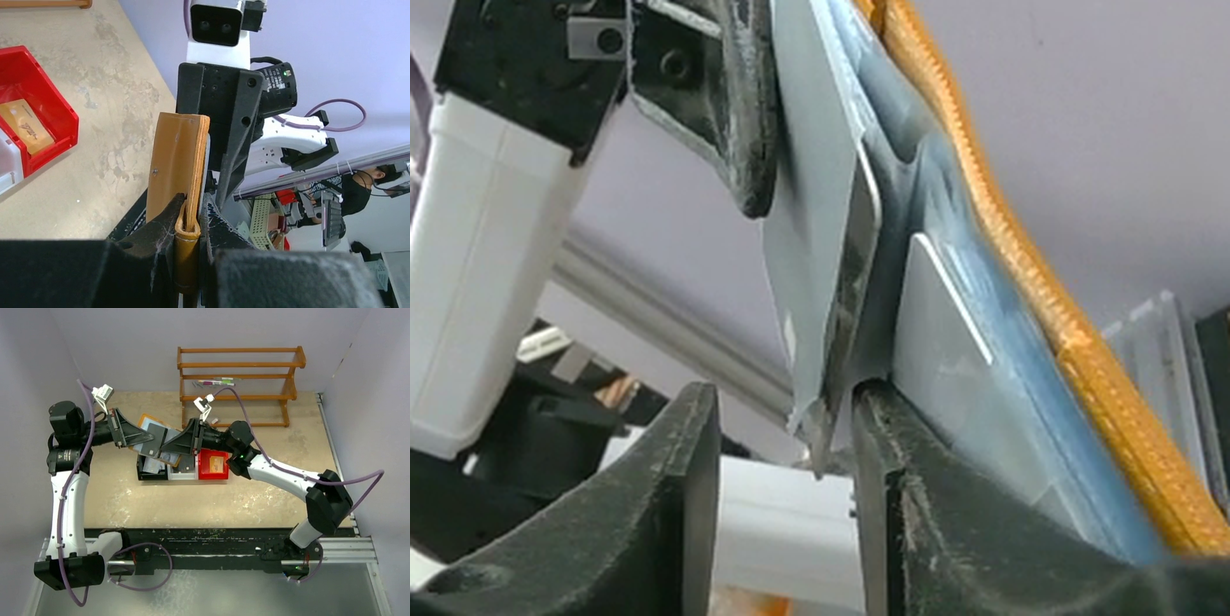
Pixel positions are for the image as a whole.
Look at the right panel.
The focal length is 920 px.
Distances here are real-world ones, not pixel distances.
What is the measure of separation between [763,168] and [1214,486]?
0.513 m

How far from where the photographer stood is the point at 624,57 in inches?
8.45

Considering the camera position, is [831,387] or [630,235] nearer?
[831,387]

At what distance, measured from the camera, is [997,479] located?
0.111 m

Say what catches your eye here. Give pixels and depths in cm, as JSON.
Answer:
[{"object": "pale grey credit card", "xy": [811, 168], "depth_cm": 13.5}]

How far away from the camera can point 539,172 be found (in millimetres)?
335

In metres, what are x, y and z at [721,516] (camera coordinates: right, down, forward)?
(-0.047, 0.098, 0.435)

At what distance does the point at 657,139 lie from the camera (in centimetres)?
68.3

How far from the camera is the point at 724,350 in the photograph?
2.615 ft

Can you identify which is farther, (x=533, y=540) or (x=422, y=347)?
(x=422, y=347)

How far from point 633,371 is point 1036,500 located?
0.736 metres

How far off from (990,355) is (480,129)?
0.873ft

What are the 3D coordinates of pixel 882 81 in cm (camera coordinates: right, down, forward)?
(0.8, -2.7, 11.0)

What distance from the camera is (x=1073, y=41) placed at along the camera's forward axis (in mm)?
585

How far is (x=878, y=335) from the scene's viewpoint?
136mm

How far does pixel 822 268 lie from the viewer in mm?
139

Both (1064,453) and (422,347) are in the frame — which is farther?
(422,347)

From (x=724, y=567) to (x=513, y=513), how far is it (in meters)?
0.103
